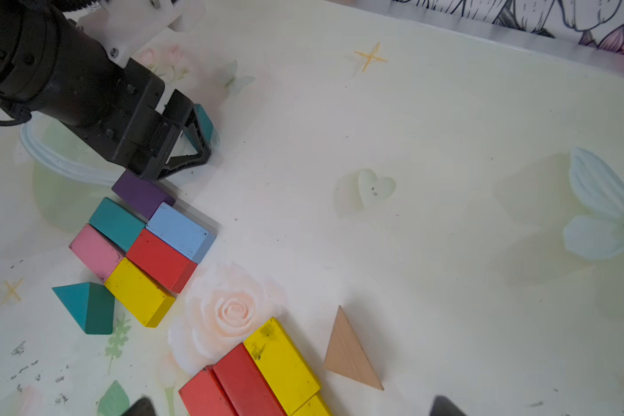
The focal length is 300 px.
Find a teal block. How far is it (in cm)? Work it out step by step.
Location: (85, 298)
Edge pixels: (76, 284), (112, 331)
Span in the image = sqrt((112 - 76)**2 + (331 - 284)**2) = 59 px
Real span ~ 4.9 cm
Distance = focal length * real span / span in the image = 300 * 4.9 / 59 = 24.9 cm
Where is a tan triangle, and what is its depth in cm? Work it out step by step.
Location: (347, 360)
Edge pixels: (324, 367), (362, 347)
Span in the image = sqrt((362 - 324)**2 + (367 - 347)**2) = 43 px
Real span ~ 2.8 cm
Distance = focal length * real span / span in the image = 300 * 2.8 / 43 = 19.5 cm
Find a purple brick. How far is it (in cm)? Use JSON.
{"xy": [138, 191], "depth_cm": 28.4}
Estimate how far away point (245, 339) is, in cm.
24.2
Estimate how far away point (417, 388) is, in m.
0.21
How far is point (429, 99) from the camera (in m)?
0.27
